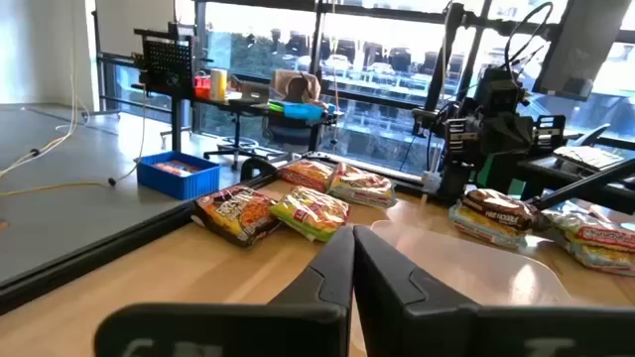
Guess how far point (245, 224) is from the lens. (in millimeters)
Approx. 445mm

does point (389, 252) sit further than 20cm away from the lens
No

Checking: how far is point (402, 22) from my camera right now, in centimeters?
Approx. 309.8cm

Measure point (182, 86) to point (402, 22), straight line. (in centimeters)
Approx. 214.4cm

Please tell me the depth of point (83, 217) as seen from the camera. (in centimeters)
Approx. 201.1cm

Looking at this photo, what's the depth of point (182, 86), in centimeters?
Approx. 228.7cm

